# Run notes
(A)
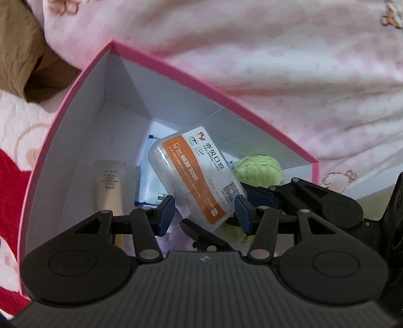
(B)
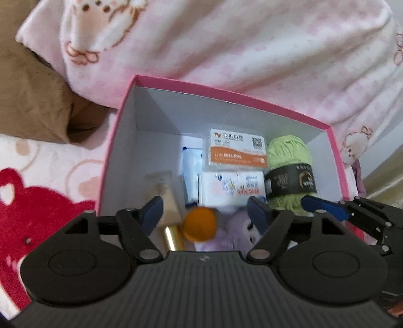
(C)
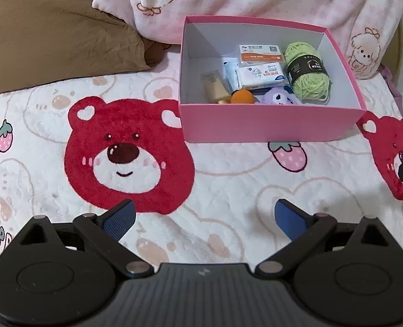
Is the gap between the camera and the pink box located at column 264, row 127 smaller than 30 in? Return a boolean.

True

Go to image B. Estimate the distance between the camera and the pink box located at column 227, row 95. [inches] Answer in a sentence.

The camera sees the pink box located at column 227, row 95 at a depth of 8.0 in.

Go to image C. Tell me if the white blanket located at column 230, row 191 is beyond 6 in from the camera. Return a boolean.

True

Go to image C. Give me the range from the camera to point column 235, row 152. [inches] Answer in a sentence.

The distance from the camera to point column 235, row 152 is 14.4 in.

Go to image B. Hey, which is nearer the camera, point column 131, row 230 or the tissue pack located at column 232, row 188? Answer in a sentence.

Comparing point column 131, row 230 with the tissue pack located at column 232, row 188, the nearer to the camera is point column 131, row 230.

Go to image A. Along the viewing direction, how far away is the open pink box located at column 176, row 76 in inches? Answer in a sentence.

The z-distance from the camera to the open pink box located at column 176, row 76 is 5.6 in.

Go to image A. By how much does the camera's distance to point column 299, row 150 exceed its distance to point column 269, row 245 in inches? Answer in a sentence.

The distance from the camera to point column 299, row 150 exceeds that to point column 269, row 245 by 5.3 in.

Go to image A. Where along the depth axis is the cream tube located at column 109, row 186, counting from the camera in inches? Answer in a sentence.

Along the camera's viewing axis, the cream tube located at column 109, row 186 is 6.5 in out.

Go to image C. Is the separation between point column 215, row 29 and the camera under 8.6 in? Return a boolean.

False

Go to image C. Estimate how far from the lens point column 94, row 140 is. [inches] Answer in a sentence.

The picture puts point column 94, row 140 at a depth of 14.3 in.

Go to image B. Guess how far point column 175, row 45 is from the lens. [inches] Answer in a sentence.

From the lens, point column 175, row 45 is about 6.7 in away.

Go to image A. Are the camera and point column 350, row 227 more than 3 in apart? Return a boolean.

True

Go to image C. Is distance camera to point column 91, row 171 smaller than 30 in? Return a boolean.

True

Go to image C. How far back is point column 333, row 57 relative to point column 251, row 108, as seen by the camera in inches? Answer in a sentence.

Measured from the camera, point column 333, row 57 sits behind point column 251, row 108 by 2.6 in.

